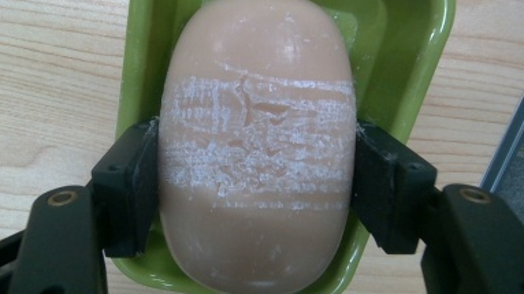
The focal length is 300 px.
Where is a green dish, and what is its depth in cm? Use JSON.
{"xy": [387, 3], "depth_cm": 9.6}
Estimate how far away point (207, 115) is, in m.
0.074
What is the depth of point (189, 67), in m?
0.074
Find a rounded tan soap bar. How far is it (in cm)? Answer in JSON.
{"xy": [256, 119], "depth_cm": 7.2}
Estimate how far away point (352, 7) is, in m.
0.104
